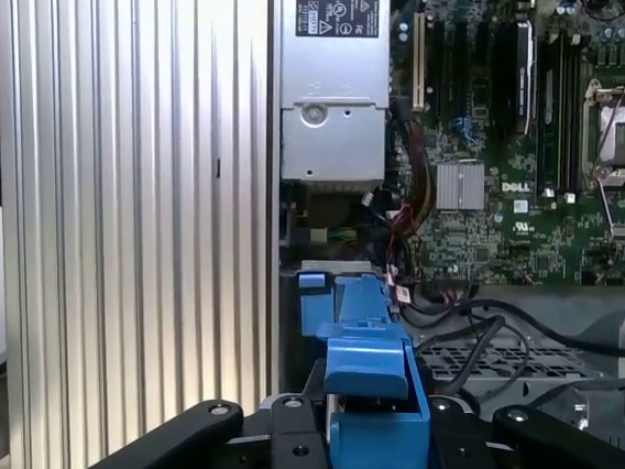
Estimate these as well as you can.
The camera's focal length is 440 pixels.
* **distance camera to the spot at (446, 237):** 40.7 centimetres
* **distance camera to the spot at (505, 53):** 37.4 centimetres
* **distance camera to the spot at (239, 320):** 43.0 centimetres
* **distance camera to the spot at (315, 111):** 26.4 centimetres
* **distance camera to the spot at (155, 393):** 43.1 centimetres
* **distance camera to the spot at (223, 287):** 43.1 centimetres
